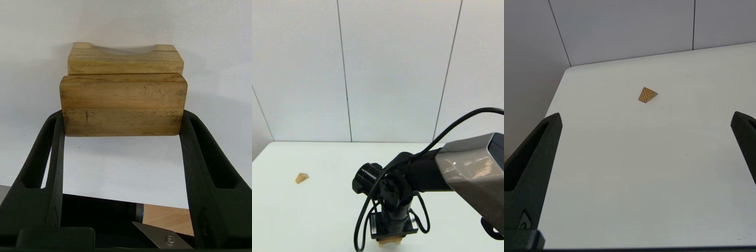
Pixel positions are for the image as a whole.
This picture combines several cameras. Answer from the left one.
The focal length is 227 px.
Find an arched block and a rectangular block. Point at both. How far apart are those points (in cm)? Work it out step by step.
Arched block: at (125, 59), depth ≈ 12.6 cm
Rectangular block: at (124, 105), depth ≈ 12.4 cm
Difference across the image ≈ 2.6 cm
Depth difference = 12.6 - 12.4 = 0.2 cm
Distance = sqrt(difference across the image^2 + depth difference^2) = sqrt(2.6^2 + 0.2^2) = 2.6 cm
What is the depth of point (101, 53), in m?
0.129
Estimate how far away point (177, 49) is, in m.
0.133
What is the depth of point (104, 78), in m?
0.123
